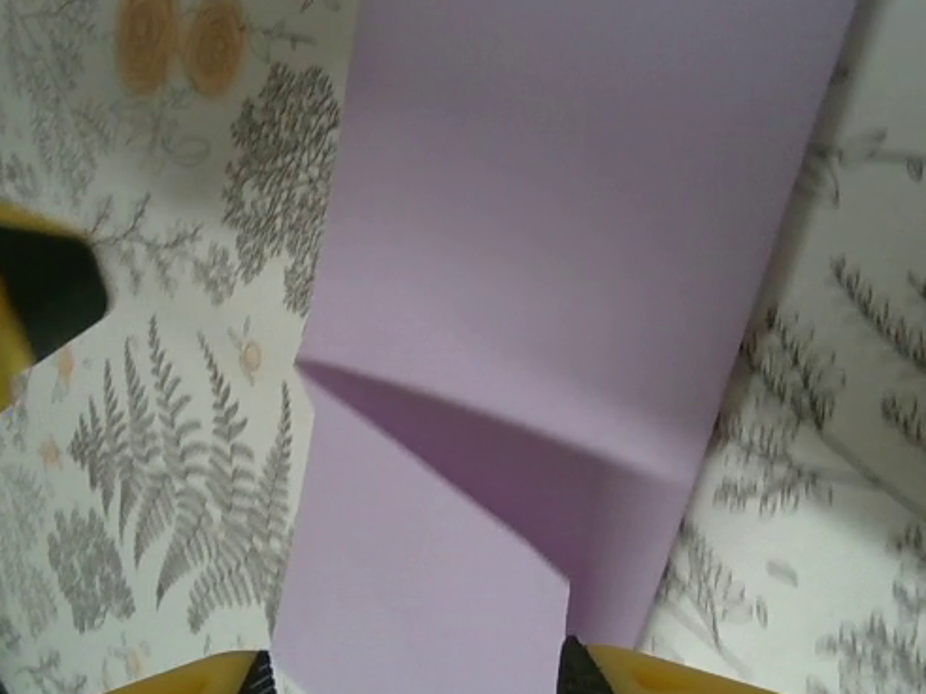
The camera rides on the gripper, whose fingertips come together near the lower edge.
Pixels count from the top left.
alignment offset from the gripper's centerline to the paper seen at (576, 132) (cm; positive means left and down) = (-3.0, -5.9)
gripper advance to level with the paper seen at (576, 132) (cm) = 7.7
